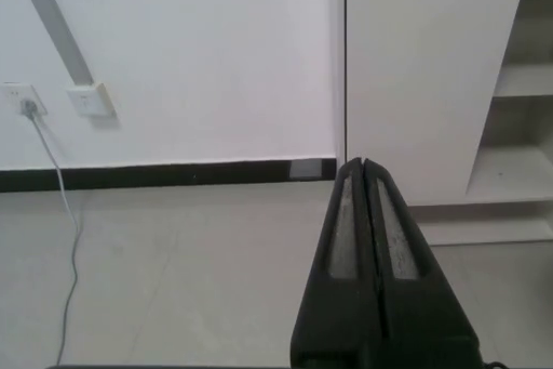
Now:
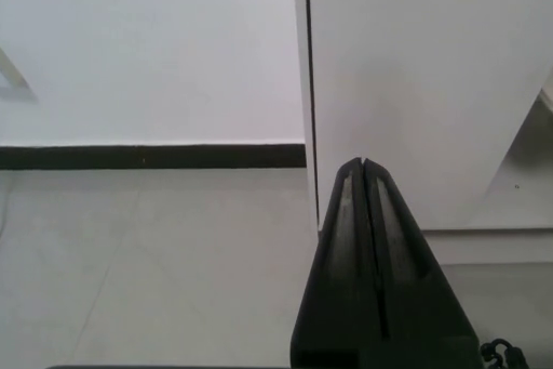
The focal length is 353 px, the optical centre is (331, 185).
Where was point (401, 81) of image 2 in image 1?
[407, 76]
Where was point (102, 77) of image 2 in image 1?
[174, 106]
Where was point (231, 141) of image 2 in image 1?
[269, 156]
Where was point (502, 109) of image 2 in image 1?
[476, 95]
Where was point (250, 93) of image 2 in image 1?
[286, 115]
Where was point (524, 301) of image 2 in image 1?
[519, 267]
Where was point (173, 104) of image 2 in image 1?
[226, 126]
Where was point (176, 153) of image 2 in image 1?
[224, 168]
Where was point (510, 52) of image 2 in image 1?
[474, 54]
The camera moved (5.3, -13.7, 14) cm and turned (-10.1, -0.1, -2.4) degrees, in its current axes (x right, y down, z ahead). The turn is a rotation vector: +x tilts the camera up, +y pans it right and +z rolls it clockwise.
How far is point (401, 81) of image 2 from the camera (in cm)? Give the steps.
Same point in image 1: (407, 76)
Lens distortion: small
Without the rotation = (407, 76) rotated by (10.1, 0.1, 2.4) degrees = (419, 7)
Shift in y = 7 - 81 = -74 px
Pixels from centre = 7 - 185 = -178 px
Depth = (focal length * move down - pixels from centre * move ahead) / shift = (353 * (-13.7) - (-178) * 14) / (-74) = (-4836.1 - (-2492)) / (-74) = -2344.1 / (-74) = 31.7 cm
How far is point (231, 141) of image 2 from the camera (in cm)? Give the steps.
Same point in image 1: (269, 156)
Lens distortion: small
Without the rotation = (269, 156) rotated by (10.1, 0.1, 2.4) degrees = (270, 89)
Shift in y = 89 - 141 = -52 px
Pixels from centre = 89 - 185 = -96 px
Depth = (focal length * move down - pixels from centre * move ahead) / shift = (353 * (-13.7) - (-96) * 14) / (-52) = (-4836.1 - (-1344)) / (-52) = -3492.1 / (-52) = 67.2 cm
